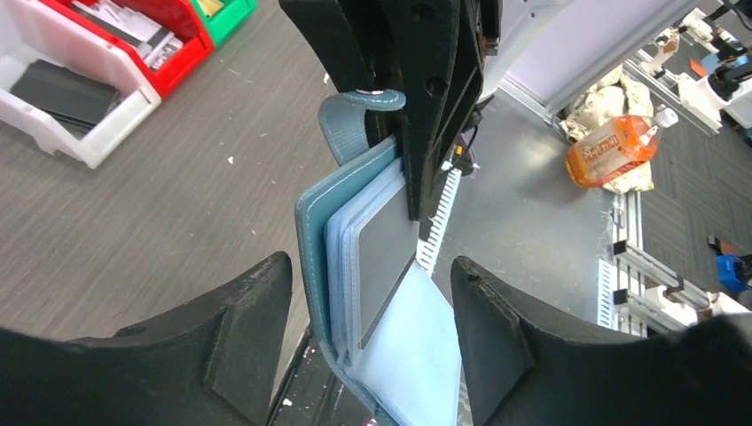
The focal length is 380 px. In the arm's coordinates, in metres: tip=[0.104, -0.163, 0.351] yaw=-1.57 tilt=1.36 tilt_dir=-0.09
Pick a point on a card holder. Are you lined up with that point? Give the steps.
Card holder: at (311, 232)
Going straight down, the gripper lands at: (369, 261)
Error right in the picture ≈ -0.028 m
Error up in the picture ≈ -0.001 m
Picture right, in the arm's axes = (cos(yaw), sin(yaw)) = (cos(-1.57), sin(-1.57)) = (0.001, -1.000)
Picture up, in the arm's axes = (-sin(yaw), cos(yaw)) = (1.000, 0.001)
Move = error right × picture right + error up × picture up = -0.028 × (0.001, -1.000) + (-0.001) × (1.000, 0.001) = (-0.001, 0.028) m
Target = tip + move = (0.104, -0.163) + (-0.001, 0.028) = (0.103, -0.135) m
Distance to move = √((-0.001)² + 0.028²) = 0.028 m
Lined up (within 0.02 m)? 0.028 ≥ 0.02, so no
